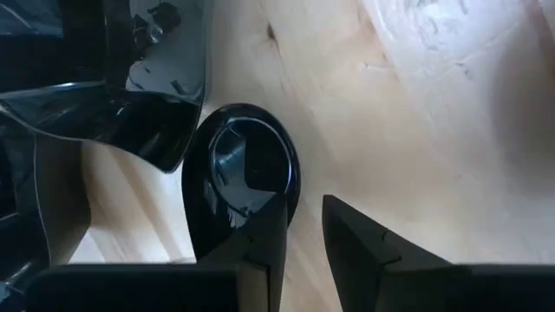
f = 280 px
> i need the depth for the teardrop plate at (231, 187)
About 0.115 m from the camera.
> i need the depth for the spot at pixel (48, 152)
About 0.123 m from the camera.
> i need the depth for the spot at pixel (491, 108)
About 0.093 m from the camera.
> i need the depth for the spot at pixel (439, 40)
About 0.092 m from the camera.
> i need the depth for the spot at pixel (1, 239)
About 0.118 m from the camera.
> i need the depth for the spot at pixel (51, 224)
About 0.126 m from the camera.
